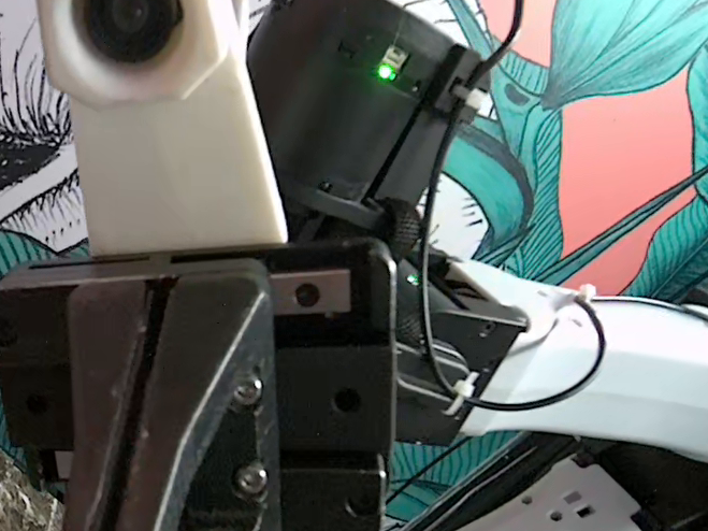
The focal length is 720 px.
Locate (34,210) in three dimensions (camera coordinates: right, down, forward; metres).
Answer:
(-0.275, -0.051, 0.598)

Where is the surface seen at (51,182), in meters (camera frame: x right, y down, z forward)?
(-0.258, -0.072, 0.597)

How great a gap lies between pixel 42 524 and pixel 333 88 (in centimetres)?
46.2

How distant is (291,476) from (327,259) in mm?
50

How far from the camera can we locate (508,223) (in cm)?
74.1

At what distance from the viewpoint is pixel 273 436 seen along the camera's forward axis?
0.545 feet

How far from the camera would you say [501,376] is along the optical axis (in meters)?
0.316

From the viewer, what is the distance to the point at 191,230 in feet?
0.586

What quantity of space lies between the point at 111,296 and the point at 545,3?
0.593 m

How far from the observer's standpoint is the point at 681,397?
15.25 inches

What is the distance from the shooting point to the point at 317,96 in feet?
0.772

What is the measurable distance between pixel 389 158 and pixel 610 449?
0.913ft

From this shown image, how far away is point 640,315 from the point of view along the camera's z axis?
1.270 ft

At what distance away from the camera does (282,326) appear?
18.3cm

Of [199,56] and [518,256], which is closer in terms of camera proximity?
[199,56]

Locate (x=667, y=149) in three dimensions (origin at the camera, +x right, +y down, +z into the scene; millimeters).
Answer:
(246, -84, 765)

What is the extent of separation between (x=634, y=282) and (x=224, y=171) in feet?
2.267

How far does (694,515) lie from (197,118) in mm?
367

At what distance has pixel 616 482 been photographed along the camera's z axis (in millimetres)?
454
